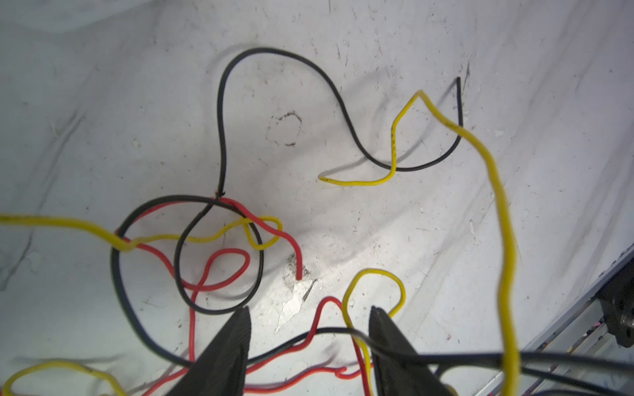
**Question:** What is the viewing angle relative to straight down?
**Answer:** around 16°

